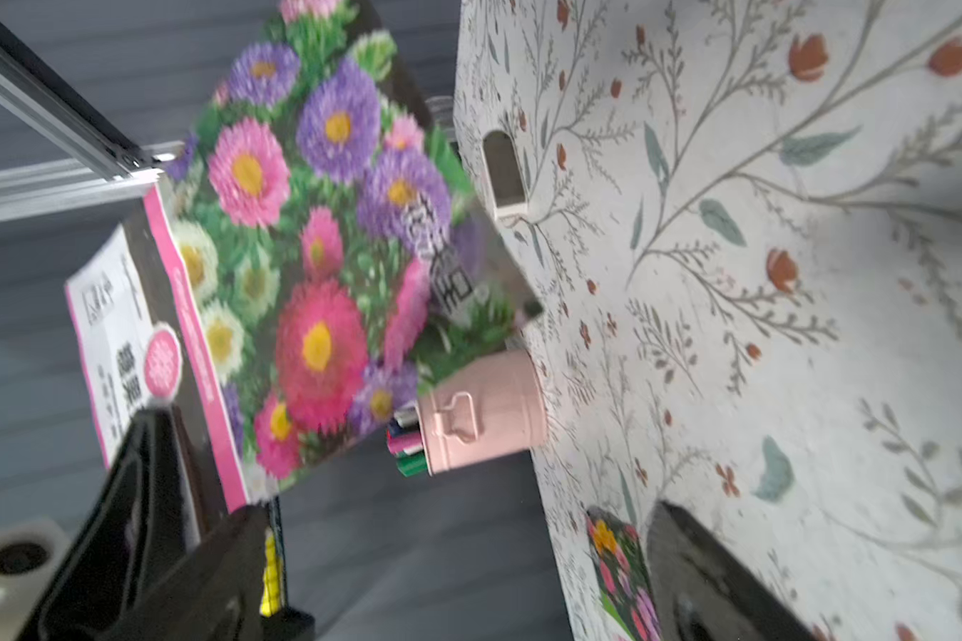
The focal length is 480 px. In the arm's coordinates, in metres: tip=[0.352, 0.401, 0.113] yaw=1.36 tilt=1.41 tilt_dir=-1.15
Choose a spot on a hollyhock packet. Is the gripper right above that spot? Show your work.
Hollyhock packet: pixel (309, 276)
Spot straight below the gripper: (924, 418)
Offset right in the picture ≈ -0.067 m
Offset up in the picture ≈ -0.017 m, ignoring height (the point only appears above the landing spot because of the viewpoint)
Picture right, in the arm's axes = (cos(yaw), sin(yaw)) = (cos(1.36), sin(1.36)) = (0.209, 0.978)
Picture up, in the arm's axes = (-sin(yaw), cos(yaw)) = (-0.978, 0.209)
Move = offset right * picture right + offset up * picture up = -0.067 * (0.209, 0.978) + (-0.017) * (-0.978, 0.209) = (0.003, -0.069) m
Goal = tip + move = (0.352, 0.401) + (0.003, -0.069) = (0.355, 0.332) m
Distance to move = sqrt(0.003^2 + (-0.069)^2) = 0.069 m
Lined up (within 0.02 m)? 0.069 >= 0.02, so no
